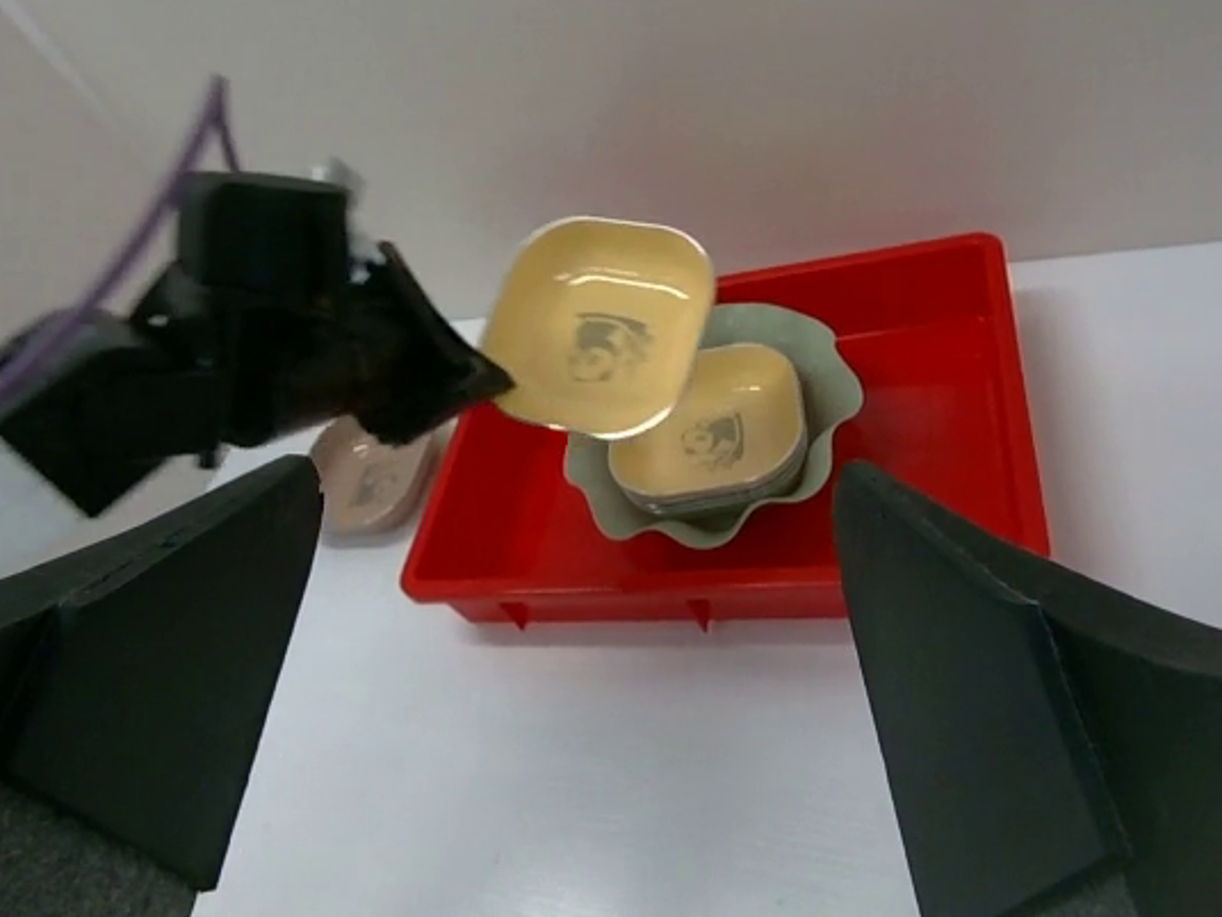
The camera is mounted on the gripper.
Quick one: is the yellow dish seen at (603, 304) under 7 centimeters wide? Write 1 for yes and 0 for no. 0
please estimate depth for the yellow dish seen at (603, 304) approximately 58.9 centimeters
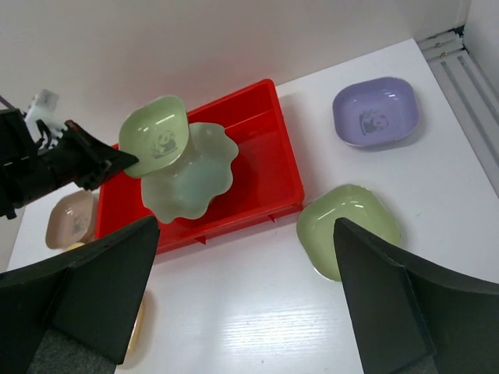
Quick one: is the lavender plate under 19 centimeters wide? Write 1 for yes and 0 for no. 1
please estimate depth for the small green dish seen at (352, 202) approximately 51.9 centimeters
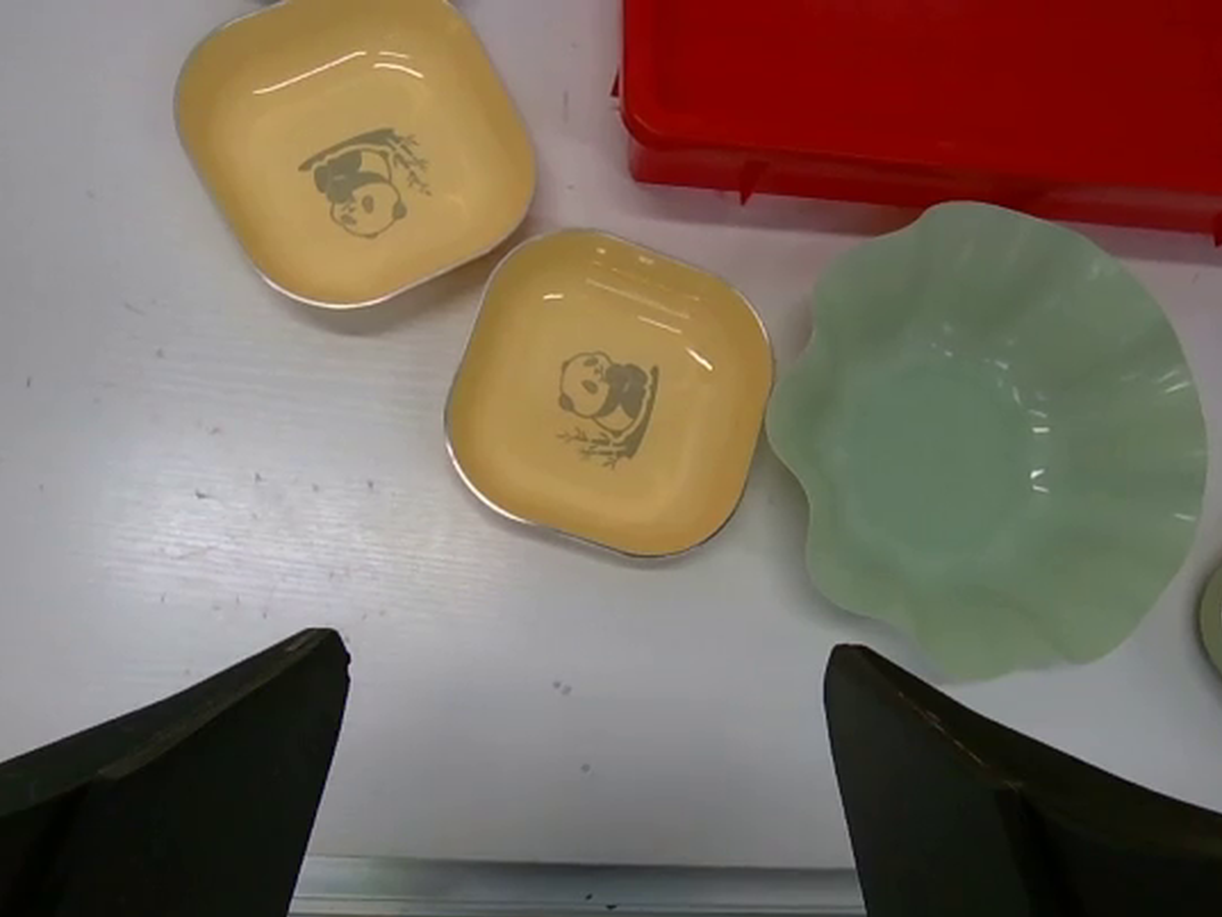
please estimate depth for the yellow plate seen at (356, 137) approximately 43.0 centimeters
